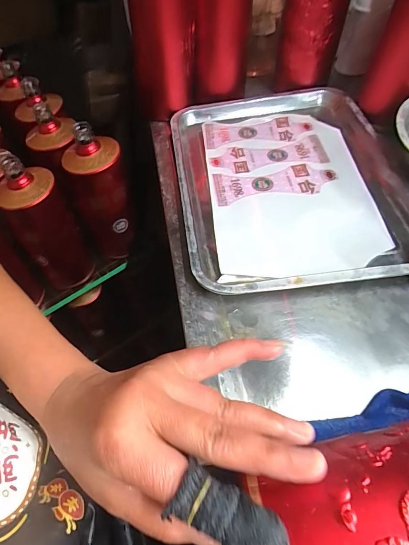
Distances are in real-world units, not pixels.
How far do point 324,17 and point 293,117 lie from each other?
0.375ft

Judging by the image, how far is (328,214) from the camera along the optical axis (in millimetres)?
418

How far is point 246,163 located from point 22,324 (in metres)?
0.359

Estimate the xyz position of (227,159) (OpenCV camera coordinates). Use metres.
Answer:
(0.027, -0.152, 0.484)

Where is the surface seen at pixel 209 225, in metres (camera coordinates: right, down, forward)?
(0.003, -0.055, 0.419)

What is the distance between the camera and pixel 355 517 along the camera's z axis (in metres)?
0.143

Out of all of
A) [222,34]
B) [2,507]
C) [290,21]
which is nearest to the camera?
[2,507]

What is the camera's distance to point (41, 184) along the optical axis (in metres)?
0.414

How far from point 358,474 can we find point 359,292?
0.224 m

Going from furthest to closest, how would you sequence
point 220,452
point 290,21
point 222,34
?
point 222,34 > point 290,21 > point 220,452

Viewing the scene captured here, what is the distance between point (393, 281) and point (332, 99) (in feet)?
1.039

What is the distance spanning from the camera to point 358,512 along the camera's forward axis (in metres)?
0.145

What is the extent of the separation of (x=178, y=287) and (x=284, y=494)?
0.223 metres

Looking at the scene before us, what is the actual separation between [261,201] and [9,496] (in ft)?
1.267

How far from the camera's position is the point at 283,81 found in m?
0.555

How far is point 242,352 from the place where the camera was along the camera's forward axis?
0.197 meters

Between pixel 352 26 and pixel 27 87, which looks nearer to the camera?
pixel 27 87

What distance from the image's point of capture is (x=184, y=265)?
1.191 feet

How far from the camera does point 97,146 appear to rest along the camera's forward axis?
17.36 inches

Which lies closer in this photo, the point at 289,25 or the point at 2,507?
the point at 2,507

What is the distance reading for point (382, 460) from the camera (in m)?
0.159

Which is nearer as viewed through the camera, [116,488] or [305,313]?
[116,488]

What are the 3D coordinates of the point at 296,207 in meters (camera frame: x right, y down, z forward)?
(0.105, -0.074, 0.425)
